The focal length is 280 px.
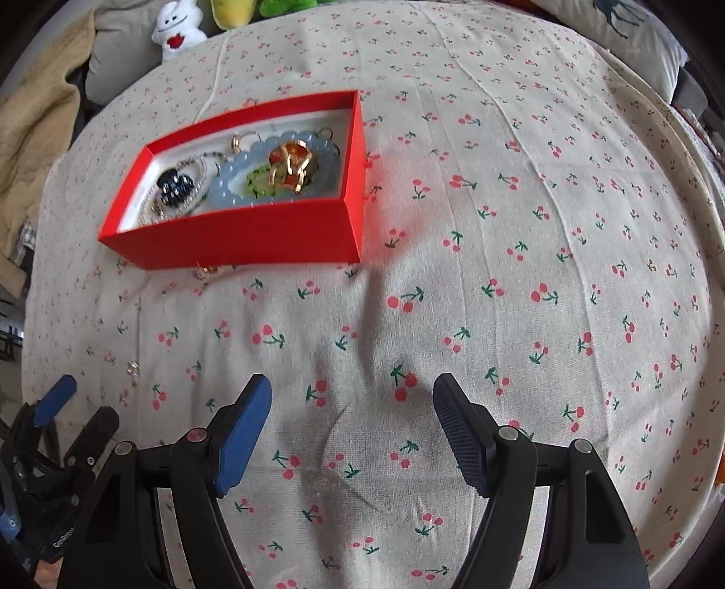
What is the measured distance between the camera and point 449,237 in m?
0.15

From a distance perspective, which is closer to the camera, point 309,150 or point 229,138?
point 309,150

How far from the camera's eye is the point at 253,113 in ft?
0.48

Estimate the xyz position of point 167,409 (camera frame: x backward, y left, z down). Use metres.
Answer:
(-0.143, 0.122, 0.068)

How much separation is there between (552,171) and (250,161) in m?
0.21

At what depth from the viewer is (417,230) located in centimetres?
15.2

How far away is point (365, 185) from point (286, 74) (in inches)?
8.16

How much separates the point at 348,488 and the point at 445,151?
217 millimetres

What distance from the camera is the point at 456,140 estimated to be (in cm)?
17.3

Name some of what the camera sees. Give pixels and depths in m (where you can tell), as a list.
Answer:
- red box (254, 240): 0.138 m
- pale blue bead bracelet (280, 149)
- dark beaded ornament (174, 185): 0.140 m
- clear bead strand (190, 160)

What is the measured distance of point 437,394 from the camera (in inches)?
4.37

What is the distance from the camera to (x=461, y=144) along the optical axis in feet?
0.56

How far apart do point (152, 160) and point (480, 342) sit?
0.28m

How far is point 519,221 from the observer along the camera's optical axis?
14.5cm

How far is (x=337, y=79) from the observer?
206mm

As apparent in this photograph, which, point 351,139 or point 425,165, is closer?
point 351,139

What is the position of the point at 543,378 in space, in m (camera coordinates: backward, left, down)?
(-0.119, -0.100, 0.039)

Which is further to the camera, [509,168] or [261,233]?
[509,168]
